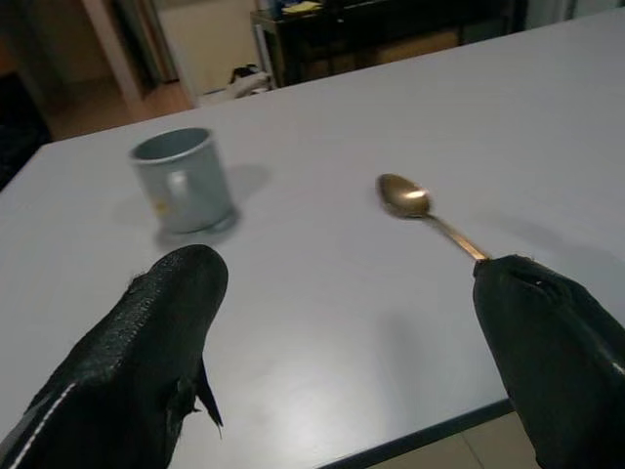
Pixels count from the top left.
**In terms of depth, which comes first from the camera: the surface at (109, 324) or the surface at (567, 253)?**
The surface at (109, 324)

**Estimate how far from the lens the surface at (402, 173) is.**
Roughly 41.6cm

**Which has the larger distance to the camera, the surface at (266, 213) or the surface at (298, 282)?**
The surface at (266, 213)

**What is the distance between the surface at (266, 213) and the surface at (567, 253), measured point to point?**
Roughly 25.7cm

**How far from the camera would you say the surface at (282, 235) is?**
Roughly 36.1cm

